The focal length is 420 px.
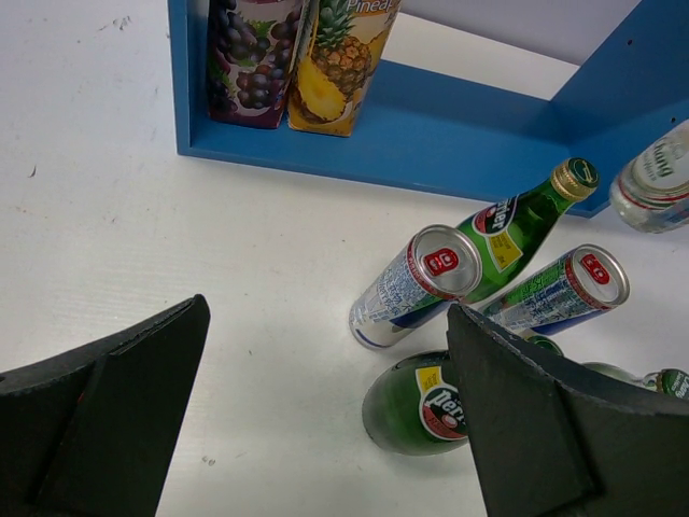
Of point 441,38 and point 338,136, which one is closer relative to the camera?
point 338,136

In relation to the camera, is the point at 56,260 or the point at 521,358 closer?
the point at 521,358

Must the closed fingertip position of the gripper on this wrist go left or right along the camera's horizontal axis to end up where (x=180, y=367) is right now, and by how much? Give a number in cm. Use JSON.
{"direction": "left", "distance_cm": 4.3}

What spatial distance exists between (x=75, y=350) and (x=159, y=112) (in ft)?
1.27

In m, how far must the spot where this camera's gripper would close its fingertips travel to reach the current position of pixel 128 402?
0.07

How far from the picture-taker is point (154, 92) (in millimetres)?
432

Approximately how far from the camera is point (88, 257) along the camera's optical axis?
1.113 ft

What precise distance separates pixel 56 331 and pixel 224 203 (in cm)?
17.2

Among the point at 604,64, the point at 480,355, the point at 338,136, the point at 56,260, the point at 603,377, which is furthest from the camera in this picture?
the point at 604,64

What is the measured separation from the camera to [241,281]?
14.50 inches

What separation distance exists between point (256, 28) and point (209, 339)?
24.9 cm

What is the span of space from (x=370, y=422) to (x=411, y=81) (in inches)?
16.87

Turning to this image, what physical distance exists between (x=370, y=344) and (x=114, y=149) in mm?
296

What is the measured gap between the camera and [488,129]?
54.8 centimetres

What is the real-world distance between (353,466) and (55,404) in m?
0.29

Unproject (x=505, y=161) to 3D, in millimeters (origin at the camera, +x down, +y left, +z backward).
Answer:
(-127, -205, -531)

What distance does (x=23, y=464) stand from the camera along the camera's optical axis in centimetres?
6.6

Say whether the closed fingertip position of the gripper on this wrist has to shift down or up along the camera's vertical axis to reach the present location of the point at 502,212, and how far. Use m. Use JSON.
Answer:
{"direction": "up", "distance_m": 0.055}

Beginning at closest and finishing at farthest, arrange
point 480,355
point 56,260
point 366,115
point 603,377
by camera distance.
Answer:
point 603,377 → point 480,355 → point 56,260 → point 366,115

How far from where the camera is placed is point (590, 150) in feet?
1.79

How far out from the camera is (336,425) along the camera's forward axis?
33.7 centimetres

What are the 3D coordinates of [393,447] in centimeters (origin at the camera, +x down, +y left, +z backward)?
(13.4, -3.6, -30.2)

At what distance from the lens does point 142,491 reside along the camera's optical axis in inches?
4.09

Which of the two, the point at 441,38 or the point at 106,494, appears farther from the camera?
the point at 441,38

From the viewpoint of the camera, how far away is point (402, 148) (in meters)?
0.49

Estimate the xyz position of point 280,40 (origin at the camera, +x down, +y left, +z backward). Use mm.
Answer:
(-179, 51, -340)

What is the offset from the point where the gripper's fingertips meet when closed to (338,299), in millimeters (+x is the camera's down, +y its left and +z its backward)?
(18, -2, -239)
